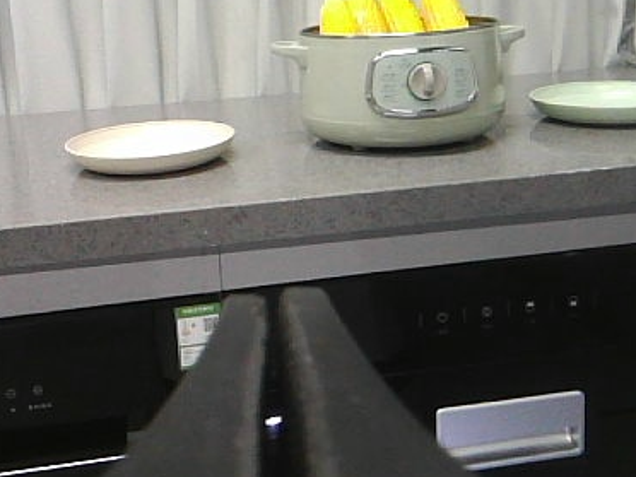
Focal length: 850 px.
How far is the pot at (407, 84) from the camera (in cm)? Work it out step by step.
Physical size ≈ 22.6 cm
Edge pixels: (301, 91), (502, 78)
Apparent size = √((502 - 301)² + (91 - 78)²) = 201 px
Depth = focal length × physical size / apparent size = 850 × 22.6 / 201 = 95.6 cm
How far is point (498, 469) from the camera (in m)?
0.902
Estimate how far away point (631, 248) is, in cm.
87.3
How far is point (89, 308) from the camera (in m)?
0.799
